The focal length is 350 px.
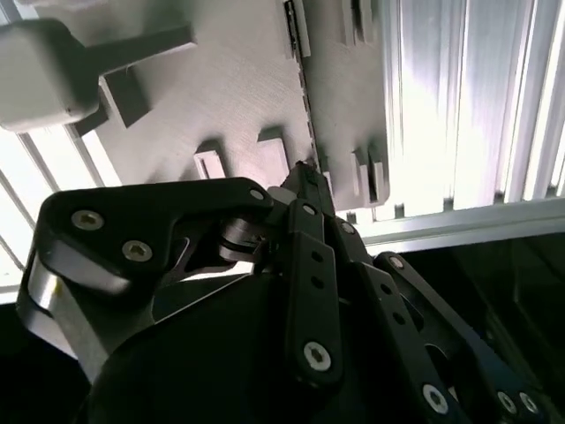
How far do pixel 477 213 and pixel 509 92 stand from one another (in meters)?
0.098

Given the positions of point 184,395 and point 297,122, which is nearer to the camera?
point 184,395

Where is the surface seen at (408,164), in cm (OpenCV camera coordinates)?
(9.6, -3.4, 26.5)

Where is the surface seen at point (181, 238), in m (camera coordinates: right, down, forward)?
(-0.028, 0.008, 0.098)

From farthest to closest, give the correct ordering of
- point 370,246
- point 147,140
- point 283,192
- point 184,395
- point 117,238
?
1. point 370,246
2. point 147,140
3. point 283,192
4. point 117,238
5. point 184,395

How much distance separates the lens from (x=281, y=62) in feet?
0.741

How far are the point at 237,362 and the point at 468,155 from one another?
0.833 ft

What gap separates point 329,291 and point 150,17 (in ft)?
0.693

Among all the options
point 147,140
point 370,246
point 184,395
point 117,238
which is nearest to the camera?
point 184,395

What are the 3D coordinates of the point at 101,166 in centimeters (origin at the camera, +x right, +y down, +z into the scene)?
(-14.2, -3.4, 27.6)

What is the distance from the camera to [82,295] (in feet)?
0.237

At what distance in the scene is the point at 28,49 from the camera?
0.317 feet

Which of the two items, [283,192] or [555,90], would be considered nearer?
[283,192]

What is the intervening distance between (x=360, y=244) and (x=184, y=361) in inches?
3.16

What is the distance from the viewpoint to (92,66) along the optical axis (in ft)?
0.378

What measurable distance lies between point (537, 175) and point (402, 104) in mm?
125

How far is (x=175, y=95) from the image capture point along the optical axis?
0.238 meters

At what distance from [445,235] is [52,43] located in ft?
0.967

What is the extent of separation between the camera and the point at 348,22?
7.56 inches

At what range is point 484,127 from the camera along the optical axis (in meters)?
0.248

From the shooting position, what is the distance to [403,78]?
0.232 metres

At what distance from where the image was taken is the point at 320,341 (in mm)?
70

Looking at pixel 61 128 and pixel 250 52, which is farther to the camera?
pixel 61 128
